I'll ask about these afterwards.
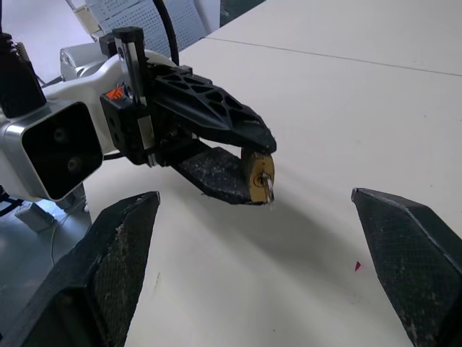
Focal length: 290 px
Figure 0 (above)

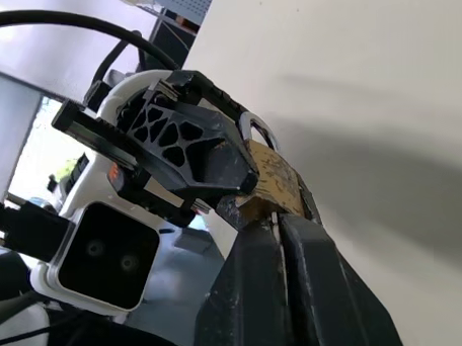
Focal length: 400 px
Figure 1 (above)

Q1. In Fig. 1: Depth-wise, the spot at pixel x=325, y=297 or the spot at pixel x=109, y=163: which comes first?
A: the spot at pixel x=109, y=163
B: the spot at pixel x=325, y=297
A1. B

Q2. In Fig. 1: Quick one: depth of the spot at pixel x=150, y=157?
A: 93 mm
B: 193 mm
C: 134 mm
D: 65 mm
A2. C

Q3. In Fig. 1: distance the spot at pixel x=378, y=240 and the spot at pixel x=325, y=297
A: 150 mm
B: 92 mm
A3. A

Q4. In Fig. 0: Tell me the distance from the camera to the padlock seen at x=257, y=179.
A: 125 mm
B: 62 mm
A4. A

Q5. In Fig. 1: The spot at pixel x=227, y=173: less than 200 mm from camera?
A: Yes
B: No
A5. A

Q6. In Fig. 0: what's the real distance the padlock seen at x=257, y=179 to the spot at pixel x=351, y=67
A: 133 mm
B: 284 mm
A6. B

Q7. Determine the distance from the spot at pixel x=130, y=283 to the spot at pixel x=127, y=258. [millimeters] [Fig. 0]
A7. 7 mm.

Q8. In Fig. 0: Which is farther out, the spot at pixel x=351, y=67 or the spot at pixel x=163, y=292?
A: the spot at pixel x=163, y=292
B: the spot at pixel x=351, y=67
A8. B

